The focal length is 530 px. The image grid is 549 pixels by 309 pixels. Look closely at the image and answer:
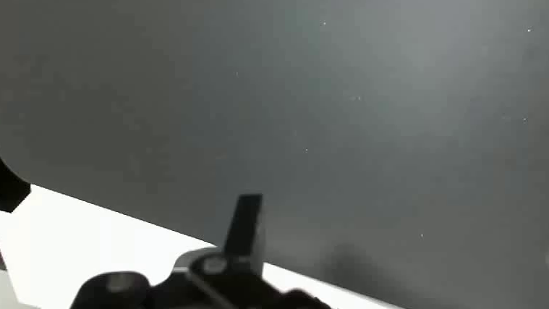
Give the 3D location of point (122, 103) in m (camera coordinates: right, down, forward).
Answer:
(-0.174, -0.059, 0.627)

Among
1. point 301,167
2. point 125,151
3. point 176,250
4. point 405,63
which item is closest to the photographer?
point 405,63

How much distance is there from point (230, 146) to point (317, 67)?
0.150 m

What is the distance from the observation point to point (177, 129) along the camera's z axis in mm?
626

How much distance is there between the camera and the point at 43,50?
0.619 meters

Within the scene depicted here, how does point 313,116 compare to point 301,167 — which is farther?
point 301,167

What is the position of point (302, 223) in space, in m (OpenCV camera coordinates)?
(0.035, 0.085, 0.651)

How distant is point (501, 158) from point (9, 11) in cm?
54.9

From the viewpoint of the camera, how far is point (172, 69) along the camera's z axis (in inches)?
22.93

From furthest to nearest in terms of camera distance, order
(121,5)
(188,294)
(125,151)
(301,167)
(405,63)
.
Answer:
(125,151), (301,167), (121,5), (405,63), (188,294)

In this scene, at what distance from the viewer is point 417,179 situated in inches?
22.42

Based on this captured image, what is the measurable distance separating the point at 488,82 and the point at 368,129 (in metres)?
0.128

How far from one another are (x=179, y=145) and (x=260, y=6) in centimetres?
20.7

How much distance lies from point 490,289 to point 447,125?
23.4 centimetres

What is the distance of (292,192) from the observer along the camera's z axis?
2.066 feet

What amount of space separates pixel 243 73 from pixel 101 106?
190mm

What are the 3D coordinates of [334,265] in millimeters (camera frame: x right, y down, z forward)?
(77, 142, 675)

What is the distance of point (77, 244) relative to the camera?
798mm

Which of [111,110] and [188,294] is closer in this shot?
[188,294]

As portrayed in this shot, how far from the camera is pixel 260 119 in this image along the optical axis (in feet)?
1.919

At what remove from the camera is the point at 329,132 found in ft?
1.865

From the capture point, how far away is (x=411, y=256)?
0.632 m

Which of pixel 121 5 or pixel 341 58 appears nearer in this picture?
pixel 341 58
